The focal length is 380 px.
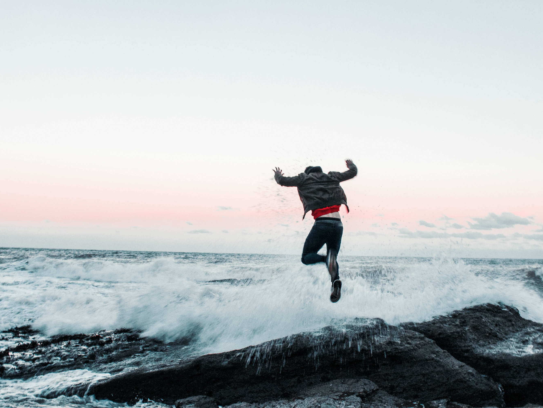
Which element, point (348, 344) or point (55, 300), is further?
point (55, 300)

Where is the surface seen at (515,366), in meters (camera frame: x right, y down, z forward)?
(2.57, 1.71, 3.81)

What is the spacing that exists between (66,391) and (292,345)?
2336mm

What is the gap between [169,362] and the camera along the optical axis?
174 inches

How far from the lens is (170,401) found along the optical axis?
3844mm

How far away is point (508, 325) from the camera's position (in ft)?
15.4

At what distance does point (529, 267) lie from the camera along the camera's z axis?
34032mm

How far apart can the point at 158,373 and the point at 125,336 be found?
2849 millimetres

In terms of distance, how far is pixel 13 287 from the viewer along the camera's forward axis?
39.5 ft

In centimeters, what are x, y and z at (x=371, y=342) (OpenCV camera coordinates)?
(110, 152, 409)

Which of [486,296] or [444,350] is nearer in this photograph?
[444,350]

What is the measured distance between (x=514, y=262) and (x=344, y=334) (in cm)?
6677

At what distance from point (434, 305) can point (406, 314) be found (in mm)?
551

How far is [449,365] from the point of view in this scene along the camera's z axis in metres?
3.77

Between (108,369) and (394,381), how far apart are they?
3.36m

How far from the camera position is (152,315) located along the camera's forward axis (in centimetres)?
730

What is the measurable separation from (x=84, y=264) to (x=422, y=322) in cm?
2072

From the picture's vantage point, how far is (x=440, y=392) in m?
3.53

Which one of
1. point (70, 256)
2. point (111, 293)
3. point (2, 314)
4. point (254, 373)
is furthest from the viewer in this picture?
point (70, 256)

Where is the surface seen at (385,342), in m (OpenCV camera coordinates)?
(1.25, 1.52, 4.06)

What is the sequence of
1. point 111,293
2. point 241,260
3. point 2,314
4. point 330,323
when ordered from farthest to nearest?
point 241,260
point 111,293
point 2,314
point 330,323

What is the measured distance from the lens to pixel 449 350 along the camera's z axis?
421 centimetres

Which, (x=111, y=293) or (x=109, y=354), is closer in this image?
(x=109, y=354)
